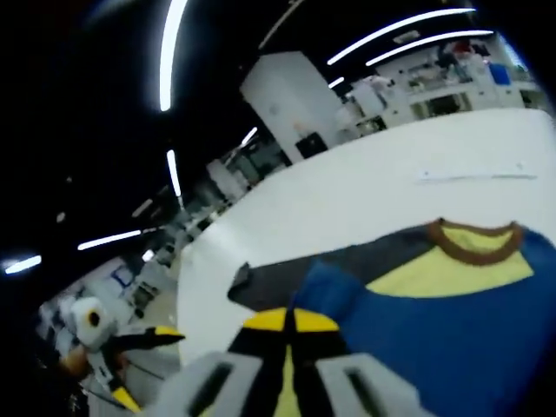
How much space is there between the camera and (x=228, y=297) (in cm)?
35.7

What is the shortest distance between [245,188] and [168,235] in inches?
106.37

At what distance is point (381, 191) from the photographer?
1.143ft

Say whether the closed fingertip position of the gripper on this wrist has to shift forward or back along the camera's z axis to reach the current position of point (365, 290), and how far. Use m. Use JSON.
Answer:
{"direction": "forward", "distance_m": 0.057}

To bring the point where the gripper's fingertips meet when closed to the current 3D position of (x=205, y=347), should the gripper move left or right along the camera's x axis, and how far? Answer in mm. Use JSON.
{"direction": "left", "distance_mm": 158}

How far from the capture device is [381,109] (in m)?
1.642

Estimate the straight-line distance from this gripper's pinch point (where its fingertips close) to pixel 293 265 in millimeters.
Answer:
201

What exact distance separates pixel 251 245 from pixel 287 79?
8.844ft

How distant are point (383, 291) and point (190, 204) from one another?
5.405m

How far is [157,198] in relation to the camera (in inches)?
168.53

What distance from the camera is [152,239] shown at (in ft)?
13.747

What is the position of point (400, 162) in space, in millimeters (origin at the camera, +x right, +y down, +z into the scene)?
(308, -168, 403)

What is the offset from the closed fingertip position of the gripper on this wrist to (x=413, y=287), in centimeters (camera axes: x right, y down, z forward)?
(12.3, 1.2, 2.2)

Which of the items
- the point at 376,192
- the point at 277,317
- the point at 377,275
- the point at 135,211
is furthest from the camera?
the point at 135,211

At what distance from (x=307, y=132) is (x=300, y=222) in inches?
95.58

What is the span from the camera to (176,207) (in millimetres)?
4556

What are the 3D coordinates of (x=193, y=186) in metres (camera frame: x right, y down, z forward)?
(-2.675, -1.087, 4.713)

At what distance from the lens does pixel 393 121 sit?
1.605 metres

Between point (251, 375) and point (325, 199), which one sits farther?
point (325, 199)

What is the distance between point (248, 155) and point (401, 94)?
4520 millimetres

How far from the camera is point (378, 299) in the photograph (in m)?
0.167

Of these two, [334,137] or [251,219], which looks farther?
[334,137]

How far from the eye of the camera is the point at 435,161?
0.968 ft

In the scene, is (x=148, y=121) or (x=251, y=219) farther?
(x=148, y=121)

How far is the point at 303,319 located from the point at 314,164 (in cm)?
101.8

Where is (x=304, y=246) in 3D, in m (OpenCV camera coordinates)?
(0.037, 0.045, 0.360)

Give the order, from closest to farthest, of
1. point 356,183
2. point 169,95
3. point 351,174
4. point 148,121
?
point 356,183
point 351,174
point 169,95
point 148,121
